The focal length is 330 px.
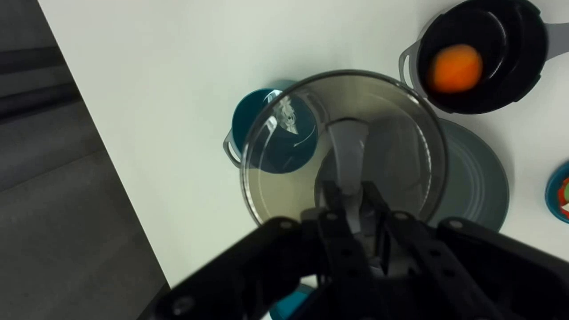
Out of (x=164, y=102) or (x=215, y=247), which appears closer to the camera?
(x=164, y=102)

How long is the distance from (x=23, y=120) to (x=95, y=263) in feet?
1.850

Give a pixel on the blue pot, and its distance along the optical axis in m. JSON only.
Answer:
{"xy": [244, 116], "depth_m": 0.440}

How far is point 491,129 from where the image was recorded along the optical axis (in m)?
0.422

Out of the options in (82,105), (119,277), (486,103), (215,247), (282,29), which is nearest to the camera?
(486,103)

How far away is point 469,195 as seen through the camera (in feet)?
1.485

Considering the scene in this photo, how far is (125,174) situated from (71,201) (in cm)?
67.7

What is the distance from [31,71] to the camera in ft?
3.332

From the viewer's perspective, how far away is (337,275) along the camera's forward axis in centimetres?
8.8

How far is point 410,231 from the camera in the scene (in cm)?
11.5

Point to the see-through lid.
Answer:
(349, 147)

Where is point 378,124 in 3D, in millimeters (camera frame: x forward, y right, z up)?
(191, 54, 22)

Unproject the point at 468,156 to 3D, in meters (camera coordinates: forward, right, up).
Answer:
(0.430, 0.239, 0.007)

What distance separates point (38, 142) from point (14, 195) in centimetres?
17.3

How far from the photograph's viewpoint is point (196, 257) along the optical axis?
0.664m

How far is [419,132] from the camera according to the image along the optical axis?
0.193 metres

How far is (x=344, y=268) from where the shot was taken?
90 mm

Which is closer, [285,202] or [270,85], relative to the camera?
[285,202]

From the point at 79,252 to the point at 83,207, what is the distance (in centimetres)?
15.9
